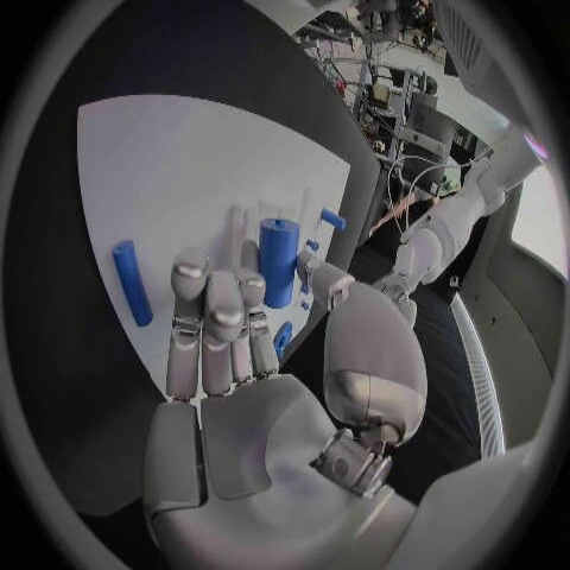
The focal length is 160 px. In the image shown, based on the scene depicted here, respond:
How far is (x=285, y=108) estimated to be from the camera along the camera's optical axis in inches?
4.86

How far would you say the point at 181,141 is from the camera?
77mm

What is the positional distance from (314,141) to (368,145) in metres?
0.284

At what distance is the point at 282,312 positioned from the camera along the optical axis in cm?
30.9

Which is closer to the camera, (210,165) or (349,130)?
(210,165)

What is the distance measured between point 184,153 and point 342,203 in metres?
0.335

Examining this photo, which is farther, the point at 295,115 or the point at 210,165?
the point at 295,115

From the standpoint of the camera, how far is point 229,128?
97 millimetres

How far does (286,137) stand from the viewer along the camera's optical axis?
14.0cm

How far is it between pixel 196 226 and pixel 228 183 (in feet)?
0.127

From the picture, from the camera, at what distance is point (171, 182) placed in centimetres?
8.5

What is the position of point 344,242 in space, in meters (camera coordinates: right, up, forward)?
(0.205, 0.105, 0.487)

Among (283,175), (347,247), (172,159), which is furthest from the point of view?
(347,247)

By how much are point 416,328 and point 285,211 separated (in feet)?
6.084

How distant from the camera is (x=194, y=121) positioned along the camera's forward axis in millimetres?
76

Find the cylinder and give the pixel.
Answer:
(277, 260)

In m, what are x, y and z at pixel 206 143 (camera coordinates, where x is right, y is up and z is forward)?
(-0.054, 0.080, 0.090)

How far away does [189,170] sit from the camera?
0.090m
